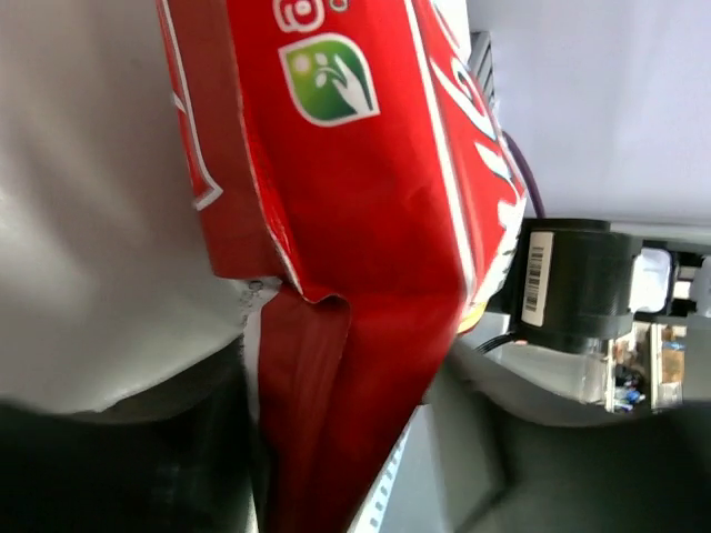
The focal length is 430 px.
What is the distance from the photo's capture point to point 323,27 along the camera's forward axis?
7.9cm

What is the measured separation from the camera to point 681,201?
57.7cm

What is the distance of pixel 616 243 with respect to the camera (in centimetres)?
26.5

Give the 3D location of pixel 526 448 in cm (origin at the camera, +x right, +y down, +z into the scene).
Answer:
(2.4, 2.5, 6.0)

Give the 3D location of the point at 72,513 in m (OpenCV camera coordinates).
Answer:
(-0.029, 0.025, 0.044)

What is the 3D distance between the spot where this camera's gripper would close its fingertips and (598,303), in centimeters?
19.1

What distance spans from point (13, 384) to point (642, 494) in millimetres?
121

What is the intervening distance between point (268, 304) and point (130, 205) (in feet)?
0.198

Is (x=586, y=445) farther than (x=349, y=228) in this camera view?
No

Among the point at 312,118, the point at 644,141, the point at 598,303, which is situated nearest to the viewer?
the point at 312,118

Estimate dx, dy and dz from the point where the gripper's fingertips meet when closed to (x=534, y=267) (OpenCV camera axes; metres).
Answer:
(0.120, -0.022, 0.139)

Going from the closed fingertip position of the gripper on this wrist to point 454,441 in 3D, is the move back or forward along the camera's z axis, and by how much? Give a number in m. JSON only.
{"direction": "back", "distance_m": 0.049}

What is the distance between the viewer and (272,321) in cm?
8.8

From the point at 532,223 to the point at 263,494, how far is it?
264 millimetres

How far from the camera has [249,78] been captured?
0.266ft

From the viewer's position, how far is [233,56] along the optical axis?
8.1cm

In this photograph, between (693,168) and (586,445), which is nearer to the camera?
(586,445)

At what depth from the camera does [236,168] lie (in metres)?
0.086

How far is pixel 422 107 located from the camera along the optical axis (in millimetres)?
83

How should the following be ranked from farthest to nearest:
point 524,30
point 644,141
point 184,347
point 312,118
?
point 644,141
point 524,30
point 184,347
point 312,118

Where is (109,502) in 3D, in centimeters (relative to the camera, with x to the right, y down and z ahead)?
(-2.9, 2.7, 5.1)

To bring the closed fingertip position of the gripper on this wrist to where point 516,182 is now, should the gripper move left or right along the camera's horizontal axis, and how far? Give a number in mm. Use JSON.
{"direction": "right", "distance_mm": 43}

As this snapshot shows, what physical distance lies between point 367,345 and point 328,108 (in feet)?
0.149

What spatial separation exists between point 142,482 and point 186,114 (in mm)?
68

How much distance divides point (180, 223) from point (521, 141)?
56.0 cm

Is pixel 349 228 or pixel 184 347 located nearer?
pixel 349 228

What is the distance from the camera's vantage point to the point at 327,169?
83 mm
